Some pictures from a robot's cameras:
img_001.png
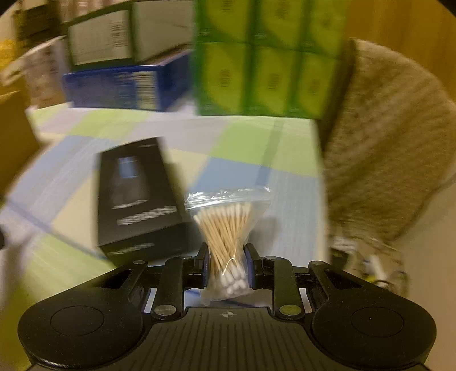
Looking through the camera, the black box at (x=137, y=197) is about 0.174 meters away.
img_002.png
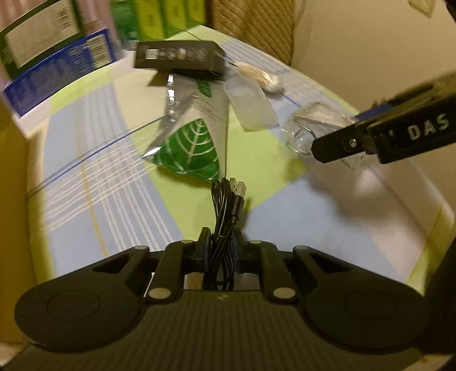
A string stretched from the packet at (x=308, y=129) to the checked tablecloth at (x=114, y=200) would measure 0.197 meters.
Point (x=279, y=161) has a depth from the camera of 0.227 meters.
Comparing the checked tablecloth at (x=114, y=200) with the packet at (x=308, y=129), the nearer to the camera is the packet.
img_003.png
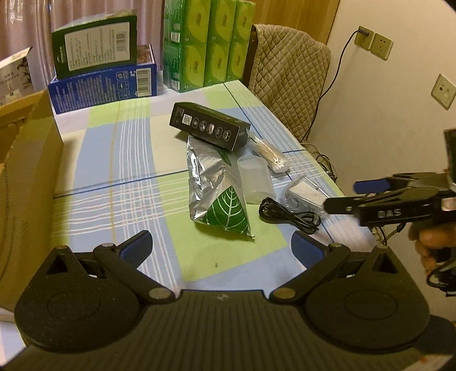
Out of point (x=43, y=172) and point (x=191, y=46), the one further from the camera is point (x=191, y=46).
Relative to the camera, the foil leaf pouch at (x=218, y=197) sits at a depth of 0.268 meters.
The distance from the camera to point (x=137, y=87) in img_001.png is 0.323 meters.
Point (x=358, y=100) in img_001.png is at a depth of 0.351 meters.
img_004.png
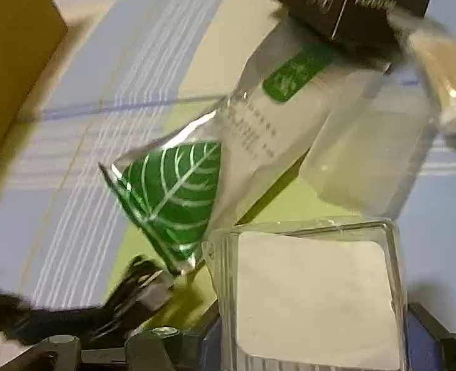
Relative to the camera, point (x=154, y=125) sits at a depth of 0.351 meters.
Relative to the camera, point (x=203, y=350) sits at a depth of 0.102 meters.
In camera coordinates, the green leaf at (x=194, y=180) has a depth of 0.255 meters.
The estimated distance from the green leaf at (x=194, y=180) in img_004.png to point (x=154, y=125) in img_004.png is 0.112 meters.
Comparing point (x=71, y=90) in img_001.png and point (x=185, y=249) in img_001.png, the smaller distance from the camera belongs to point (x=185, y=249) in img_001.png.
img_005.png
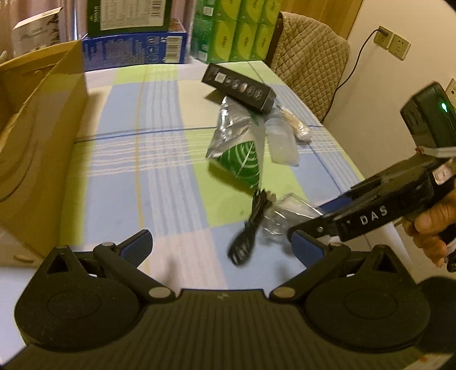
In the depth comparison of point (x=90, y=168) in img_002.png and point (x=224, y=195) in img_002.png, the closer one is point (x=224, y=195) in img_002.png.
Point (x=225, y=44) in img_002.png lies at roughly 0.405 meters from the camera.
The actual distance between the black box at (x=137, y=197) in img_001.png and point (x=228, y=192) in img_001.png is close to 0.080 meters.
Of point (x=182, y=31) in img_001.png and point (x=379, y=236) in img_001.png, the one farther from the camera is point (x=379, y=236) in img_001.png.
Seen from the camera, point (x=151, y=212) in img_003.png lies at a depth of 0.285 meters.
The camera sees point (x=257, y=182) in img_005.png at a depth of 0.270 meters.
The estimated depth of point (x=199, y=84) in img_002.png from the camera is 0.243 meters.
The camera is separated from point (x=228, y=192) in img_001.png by 0.167 meters.
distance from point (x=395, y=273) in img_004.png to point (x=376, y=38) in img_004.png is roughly 0.197 meters
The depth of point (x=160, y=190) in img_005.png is 0.256 meters.
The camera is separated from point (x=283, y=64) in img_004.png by 0.283 meters.
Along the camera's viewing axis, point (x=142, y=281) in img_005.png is 0.065 meters out.
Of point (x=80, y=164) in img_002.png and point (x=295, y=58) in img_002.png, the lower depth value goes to point (x=80, y=164) in img_002.png.
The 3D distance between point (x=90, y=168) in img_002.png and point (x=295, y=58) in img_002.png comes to 0.958 meters.
